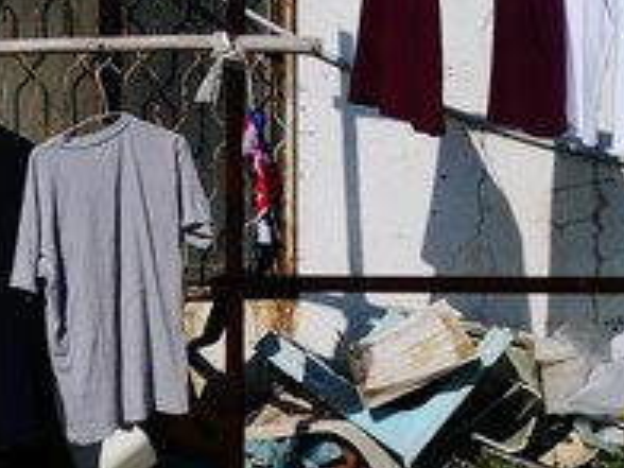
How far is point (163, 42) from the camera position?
4134 millimetres

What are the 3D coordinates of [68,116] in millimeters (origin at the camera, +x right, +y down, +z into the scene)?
(-944, -457, 5427)

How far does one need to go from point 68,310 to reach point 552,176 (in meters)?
2.22

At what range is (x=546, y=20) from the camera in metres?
4.40

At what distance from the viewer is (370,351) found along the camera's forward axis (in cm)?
526

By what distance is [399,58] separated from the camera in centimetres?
442

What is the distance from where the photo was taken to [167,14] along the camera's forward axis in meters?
5.47

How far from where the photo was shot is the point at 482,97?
563 cm

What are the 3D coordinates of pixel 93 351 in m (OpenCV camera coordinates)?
(-0.68, 0.37, 4.38)

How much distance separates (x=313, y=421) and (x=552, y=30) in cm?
166

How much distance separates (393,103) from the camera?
4443 millimetres

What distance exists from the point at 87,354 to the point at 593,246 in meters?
2.33

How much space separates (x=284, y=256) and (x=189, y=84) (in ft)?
2.51

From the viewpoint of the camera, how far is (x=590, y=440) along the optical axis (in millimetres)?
5357

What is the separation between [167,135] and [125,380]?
778 millimetres

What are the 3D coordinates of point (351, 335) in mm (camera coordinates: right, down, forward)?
(148, 397, 5645)

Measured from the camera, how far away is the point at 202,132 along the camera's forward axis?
5519 millimetres

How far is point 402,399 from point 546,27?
59.5 inches
